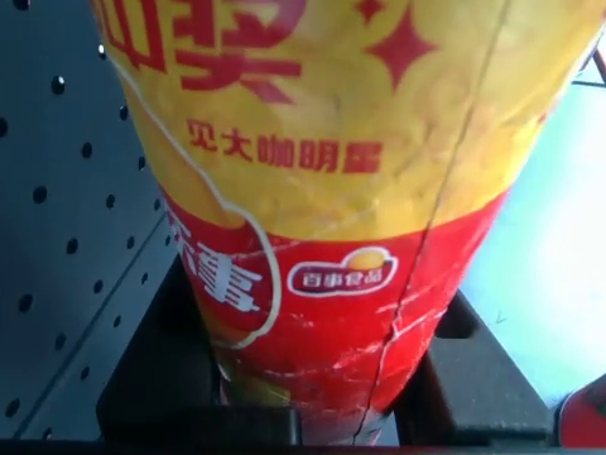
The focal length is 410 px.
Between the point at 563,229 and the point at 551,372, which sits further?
the point at 563,229

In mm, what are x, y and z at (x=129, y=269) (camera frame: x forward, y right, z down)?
(177, -78, 19)

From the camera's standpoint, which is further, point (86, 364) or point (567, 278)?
point (567, 278)

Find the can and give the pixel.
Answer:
(341, 240)

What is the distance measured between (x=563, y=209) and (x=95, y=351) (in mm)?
308

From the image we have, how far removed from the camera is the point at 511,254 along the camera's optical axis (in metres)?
0.269

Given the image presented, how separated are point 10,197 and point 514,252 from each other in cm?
26.9

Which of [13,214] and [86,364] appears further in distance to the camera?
[86,364]

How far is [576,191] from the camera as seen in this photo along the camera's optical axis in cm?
31.8

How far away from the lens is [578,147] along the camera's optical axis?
36.0 centimetres

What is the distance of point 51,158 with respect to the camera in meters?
0.121

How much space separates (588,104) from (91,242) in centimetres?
46.1

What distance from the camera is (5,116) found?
0.103m

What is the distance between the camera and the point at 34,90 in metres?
0.110

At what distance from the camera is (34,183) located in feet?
0.383

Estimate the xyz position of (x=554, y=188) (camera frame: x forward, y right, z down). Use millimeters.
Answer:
(318, 184, -28)

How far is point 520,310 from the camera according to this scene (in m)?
0.238

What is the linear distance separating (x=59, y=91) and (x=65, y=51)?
1.2cm
